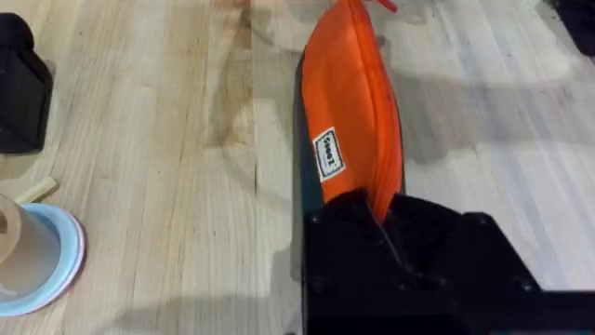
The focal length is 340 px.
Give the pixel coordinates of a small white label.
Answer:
(326, 153)

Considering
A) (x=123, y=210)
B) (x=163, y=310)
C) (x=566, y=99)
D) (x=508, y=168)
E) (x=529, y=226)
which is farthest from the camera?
(x=566, y=99)

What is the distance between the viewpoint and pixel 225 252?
26.8cm

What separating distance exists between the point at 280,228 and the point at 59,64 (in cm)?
27.5

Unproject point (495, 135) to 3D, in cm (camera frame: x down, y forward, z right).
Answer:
(-3.5, 33.7, 19.9)

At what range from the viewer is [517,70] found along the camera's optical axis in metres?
0.377

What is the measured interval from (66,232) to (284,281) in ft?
0.548

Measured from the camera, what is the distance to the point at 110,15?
0.369 meters

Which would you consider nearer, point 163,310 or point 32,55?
point 163,310

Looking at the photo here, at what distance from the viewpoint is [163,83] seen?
0.334m

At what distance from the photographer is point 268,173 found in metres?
0.300

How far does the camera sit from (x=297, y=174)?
0.991ft

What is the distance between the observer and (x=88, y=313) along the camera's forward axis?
243 millimetres

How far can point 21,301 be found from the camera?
0.229 metres

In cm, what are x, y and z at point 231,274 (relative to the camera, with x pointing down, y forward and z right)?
(7.9, 26.1, -4.9)

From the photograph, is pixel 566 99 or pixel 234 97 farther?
pixel 566 99

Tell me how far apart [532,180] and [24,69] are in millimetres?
462

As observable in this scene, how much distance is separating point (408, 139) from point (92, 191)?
0.939 ft
